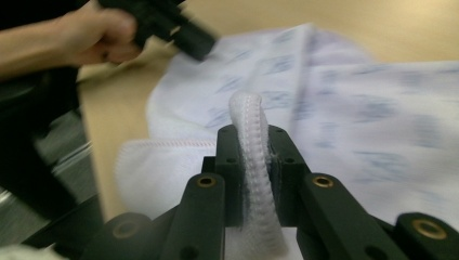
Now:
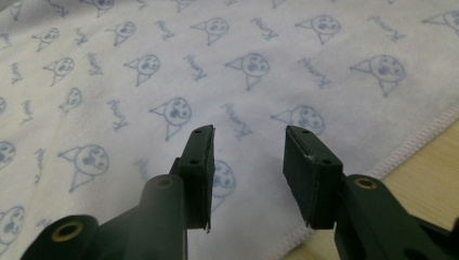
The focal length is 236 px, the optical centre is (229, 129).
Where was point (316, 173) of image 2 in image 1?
on the gripper
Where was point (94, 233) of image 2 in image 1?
on the gripper
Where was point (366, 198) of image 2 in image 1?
on the gripper
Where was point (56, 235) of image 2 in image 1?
on the gripper
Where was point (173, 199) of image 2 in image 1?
on the gripper
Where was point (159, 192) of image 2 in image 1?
on the gripper
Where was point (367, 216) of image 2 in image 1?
on the gripper
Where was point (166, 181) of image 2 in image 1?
on the gripper
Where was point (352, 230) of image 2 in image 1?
on the gripper
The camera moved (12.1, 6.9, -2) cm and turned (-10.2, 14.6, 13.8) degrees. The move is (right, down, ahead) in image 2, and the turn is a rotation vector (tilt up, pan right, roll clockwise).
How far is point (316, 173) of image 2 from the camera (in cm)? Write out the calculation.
Match in image 1: it moves with the camera, so can't triangulate
Depth by eye ≈ 6.9 cm
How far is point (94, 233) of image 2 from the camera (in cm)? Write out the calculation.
Match in image 1: it moves with the camera, so can't triangulate
Depth by eye ≈ 5.5 cm
